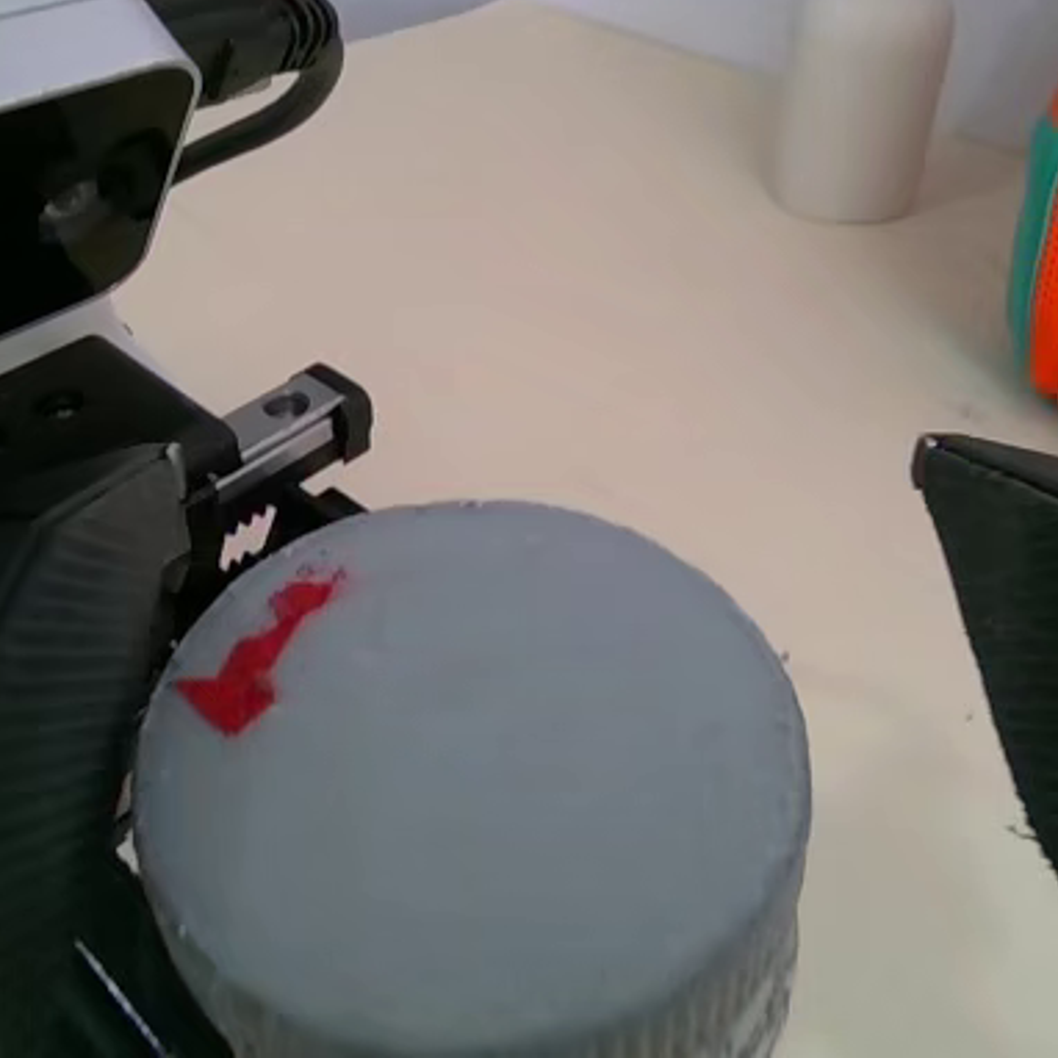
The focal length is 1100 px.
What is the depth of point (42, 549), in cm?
7.2
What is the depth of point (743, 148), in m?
0.634
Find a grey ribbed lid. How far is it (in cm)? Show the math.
Pixel: (502, 823)
Edge pixels: (136, 782), (806, 777)
Size in the image = sqrt((806 - 136)**2 + (782 - 777)**2) = 670 px
True size ~ 4.8 cm
Depth = focal length * true size / size in the image = 1100 * 4.8 / 670 = 7.9 cm
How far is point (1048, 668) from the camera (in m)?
0.080
